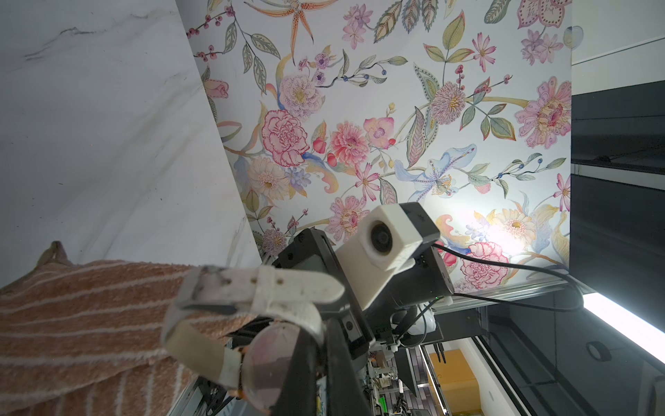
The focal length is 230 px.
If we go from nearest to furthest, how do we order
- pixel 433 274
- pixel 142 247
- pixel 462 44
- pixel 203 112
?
pixel 433 274 < pixel 142 247 < pixel 203 112 < pixel 462 44

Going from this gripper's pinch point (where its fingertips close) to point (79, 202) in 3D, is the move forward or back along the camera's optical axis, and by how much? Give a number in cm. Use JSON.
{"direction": "forward", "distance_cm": 17.0}

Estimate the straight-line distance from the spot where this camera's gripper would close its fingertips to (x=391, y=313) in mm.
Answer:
165

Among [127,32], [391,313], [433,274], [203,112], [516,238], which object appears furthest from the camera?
[516,238]

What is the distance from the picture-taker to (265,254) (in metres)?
0.767

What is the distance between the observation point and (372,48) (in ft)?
2.013

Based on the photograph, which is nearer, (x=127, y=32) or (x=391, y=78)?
(x=127, y=32)

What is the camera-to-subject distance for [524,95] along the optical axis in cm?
62.4

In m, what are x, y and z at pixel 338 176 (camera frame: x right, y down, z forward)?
(0.028, -0.075, 0.697)

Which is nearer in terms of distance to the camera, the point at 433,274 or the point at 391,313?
the point at 433,274

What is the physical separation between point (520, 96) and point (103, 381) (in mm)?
877

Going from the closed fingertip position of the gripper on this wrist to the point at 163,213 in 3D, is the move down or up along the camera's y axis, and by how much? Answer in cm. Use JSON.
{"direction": "up", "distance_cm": 3.4}

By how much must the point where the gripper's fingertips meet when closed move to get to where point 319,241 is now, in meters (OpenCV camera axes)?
(-0.009, -0.020, 0.102)

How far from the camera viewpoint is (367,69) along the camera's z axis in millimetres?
626

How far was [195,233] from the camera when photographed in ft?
1.452

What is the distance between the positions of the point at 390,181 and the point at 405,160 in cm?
7.0

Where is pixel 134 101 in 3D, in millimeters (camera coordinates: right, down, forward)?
(-307, -150, 368)

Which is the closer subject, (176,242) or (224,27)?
(176,242)

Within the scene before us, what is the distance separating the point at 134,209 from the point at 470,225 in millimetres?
812

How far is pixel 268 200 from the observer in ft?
2.369

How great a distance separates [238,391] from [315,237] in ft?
0.383

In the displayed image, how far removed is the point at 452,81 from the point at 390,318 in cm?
62.4

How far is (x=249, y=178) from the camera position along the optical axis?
70.6 centimetres

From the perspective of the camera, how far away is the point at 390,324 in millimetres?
260

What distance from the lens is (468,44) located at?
1.982 feet

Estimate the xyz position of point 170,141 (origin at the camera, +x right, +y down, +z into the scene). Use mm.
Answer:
(-292, -107, 429)

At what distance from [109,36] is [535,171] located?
0.987 metres
